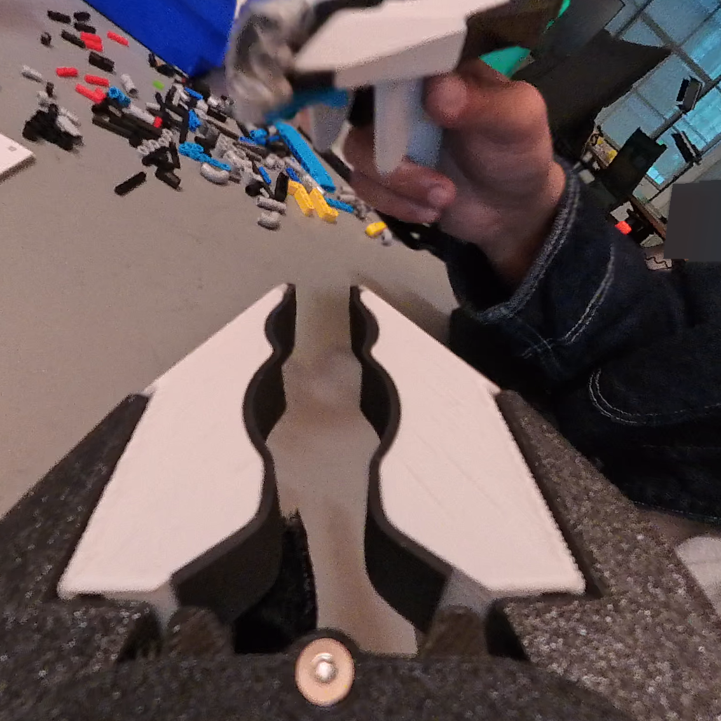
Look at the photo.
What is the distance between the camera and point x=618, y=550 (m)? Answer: 0.071 metres
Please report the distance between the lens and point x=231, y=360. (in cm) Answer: 10.2 centimetres
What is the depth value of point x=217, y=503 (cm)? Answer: 7.3 centimetres
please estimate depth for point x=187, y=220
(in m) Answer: 0.308 metres
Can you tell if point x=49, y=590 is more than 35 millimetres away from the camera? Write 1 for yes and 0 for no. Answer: 1
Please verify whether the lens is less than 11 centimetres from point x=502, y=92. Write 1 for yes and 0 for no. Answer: 0
